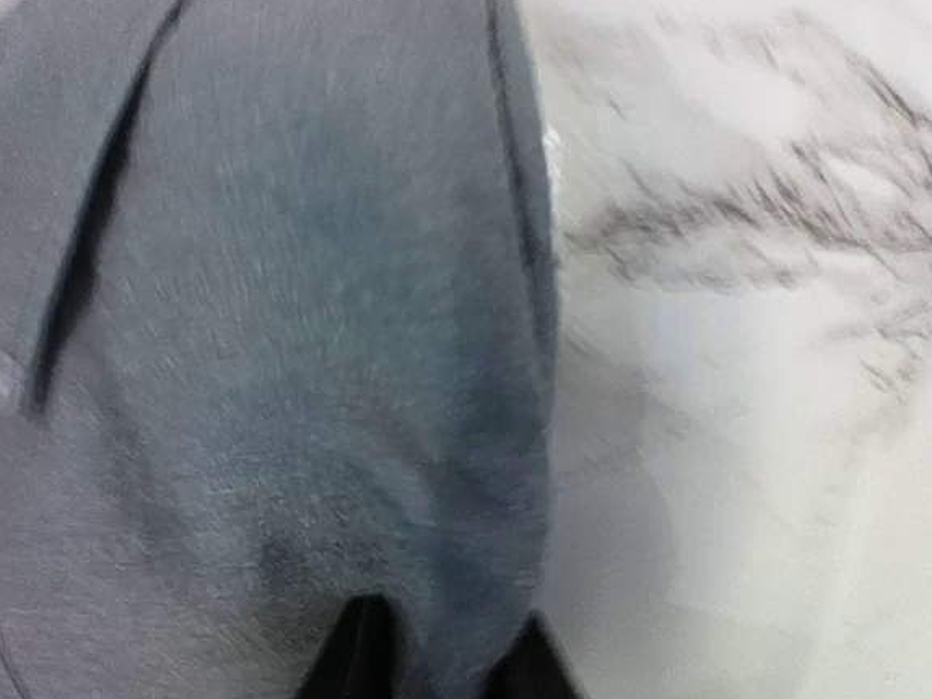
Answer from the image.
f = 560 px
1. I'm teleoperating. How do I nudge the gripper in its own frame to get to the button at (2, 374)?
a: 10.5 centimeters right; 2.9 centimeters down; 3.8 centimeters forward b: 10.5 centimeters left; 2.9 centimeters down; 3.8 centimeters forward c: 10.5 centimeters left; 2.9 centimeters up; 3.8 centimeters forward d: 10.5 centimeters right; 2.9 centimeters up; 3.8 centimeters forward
c
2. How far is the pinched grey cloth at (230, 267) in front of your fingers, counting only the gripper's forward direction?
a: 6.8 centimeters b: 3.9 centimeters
b
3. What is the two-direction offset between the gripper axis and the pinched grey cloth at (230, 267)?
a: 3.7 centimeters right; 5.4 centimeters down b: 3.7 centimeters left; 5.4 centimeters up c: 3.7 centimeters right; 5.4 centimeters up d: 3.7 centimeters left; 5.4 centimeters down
b
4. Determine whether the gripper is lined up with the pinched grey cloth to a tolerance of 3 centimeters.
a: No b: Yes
a
